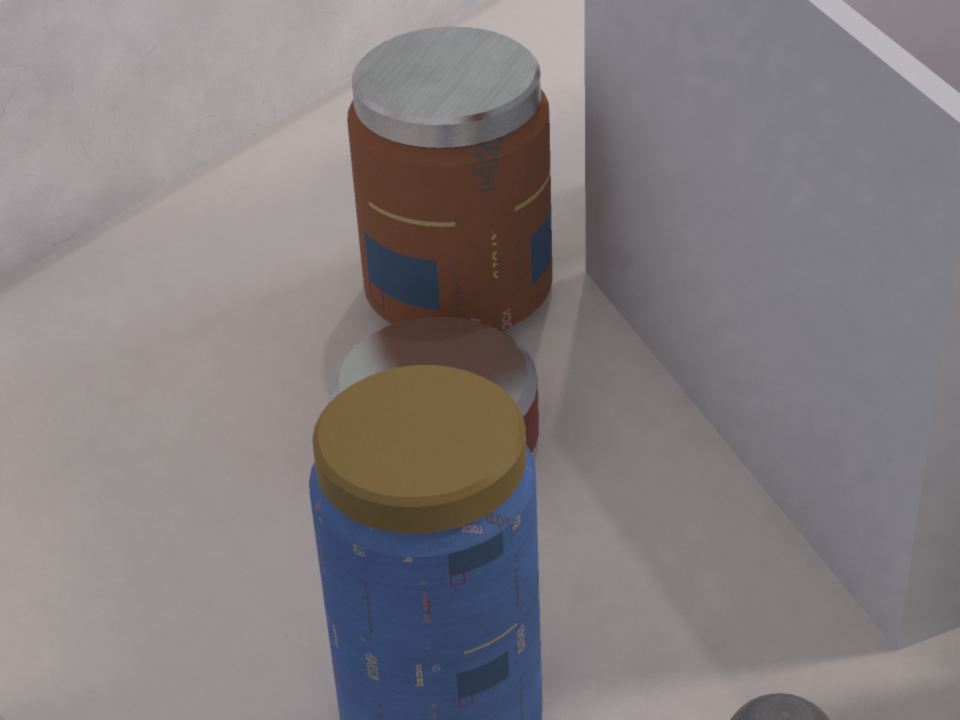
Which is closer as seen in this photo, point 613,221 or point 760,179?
point 760,179

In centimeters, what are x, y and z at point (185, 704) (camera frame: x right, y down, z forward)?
(-10.6, 12.4, 66.4)

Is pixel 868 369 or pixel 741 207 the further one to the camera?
pixel 741 207

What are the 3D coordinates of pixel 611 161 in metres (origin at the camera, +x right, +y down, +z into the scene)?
(0.057, -0.085, 0.791)

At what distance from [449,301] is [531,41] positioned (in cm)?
27.7

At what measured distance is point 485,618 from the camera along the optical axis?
0.575m

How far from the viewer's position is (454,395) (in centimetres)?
57.8

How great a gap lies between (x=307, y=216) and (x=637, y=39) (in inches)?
9.18

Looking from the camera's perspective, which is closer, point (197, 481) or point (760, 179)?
point (760, 179)

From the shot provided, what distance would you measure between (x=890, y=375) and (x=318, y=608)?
0.232 metres

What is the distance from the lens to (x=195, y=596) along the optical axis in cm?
70.5

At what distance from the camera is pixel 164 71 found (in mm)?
896

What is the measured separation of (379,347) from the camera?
764 millimetres

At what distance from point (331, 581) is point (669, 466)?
8.40 inches

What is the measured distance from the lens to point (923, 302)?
23.01 inches

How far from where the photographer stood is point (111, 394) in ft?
2.631

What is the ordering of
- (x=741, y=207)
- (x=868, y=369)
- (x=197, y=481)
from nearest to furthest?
(x=868, y=369) → (x=741, y=207) → (x=197, y=481)

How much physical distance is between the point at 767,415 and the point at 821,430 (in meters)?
0.042

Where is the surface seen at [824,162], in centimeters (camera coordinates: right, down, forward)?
(11.6, -6.6, 61.9)

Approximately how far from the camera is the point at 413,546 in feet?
1.809

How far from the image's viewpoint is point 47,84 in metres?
0.843

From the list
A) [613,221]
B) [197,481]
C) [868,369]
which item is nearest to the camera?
[868,369]

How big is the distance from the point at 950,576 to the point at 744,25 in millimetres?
209
